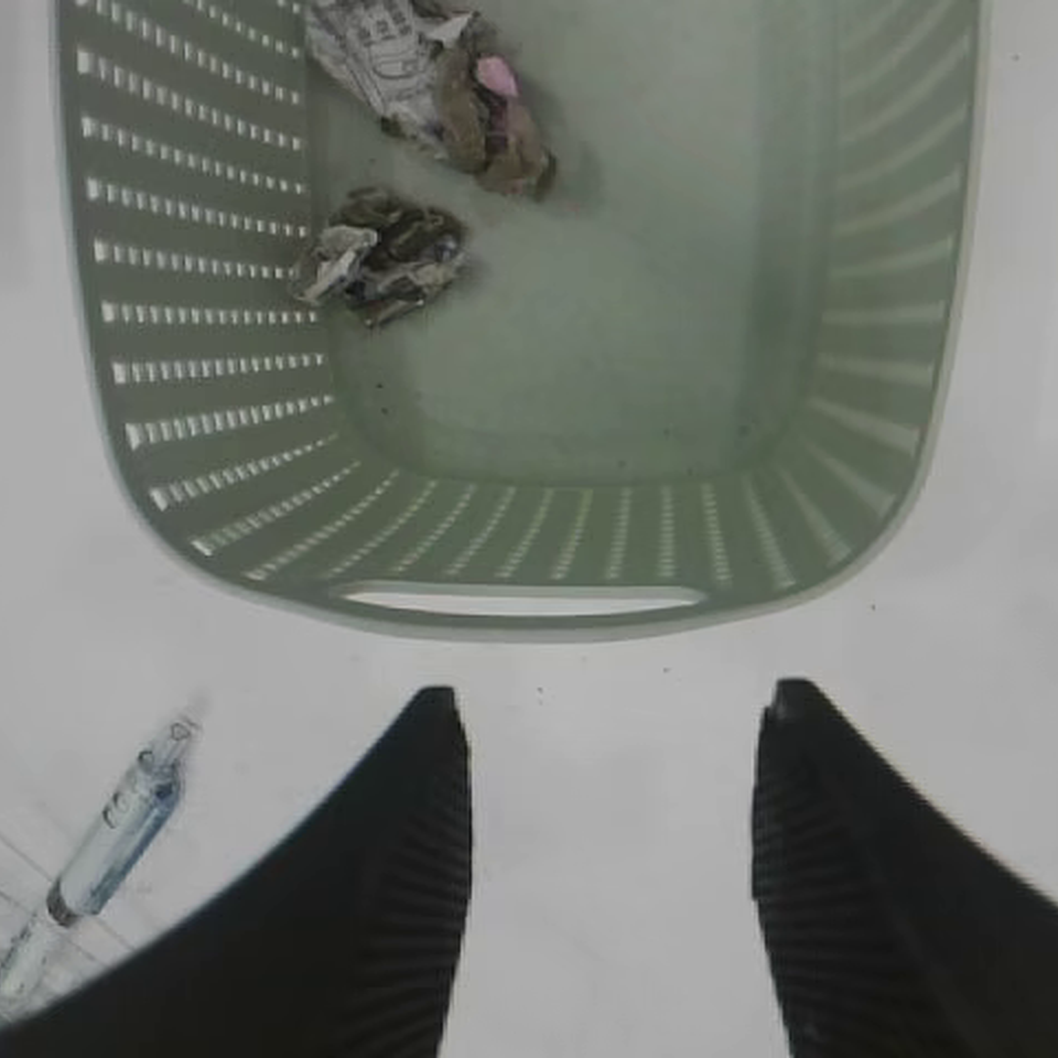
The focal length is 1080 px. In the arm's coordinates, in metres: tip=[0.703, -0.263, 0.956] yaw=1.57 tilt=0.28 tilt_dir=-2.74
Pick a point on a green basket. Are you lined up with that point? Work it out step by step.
Green basket: at (662, 419)
Spot straight below the gripper: (658, 491)
Error right in the picture ≈ 0.000 m
Error up in the picture ≈ 0.015 m
Picture right, in the arm's axes = (cos(yaw), sin(yaw)) = (cos(1.57), sin(1.57)) = (0.001, 1.000)
Picture up, in the arm's axes = (-sin(yaw), cos(yaw)) = (-1.000, 0.001)
Move = error right × picture right + error up × picture up = 0.000 × (0.001, 1.000) + 0.015 × (-1.000, 0.001) = (-0.015, 0.000) m
Target = tip + move = (0.703, -0.263) + (-0.015, 0.000) = (0.688, -0.263) m
Distance to move = √((-0.015)² + 0.000²) = 0.015 m
Lined up (within 0.02 m)? 0.015 < 0.02, so yes
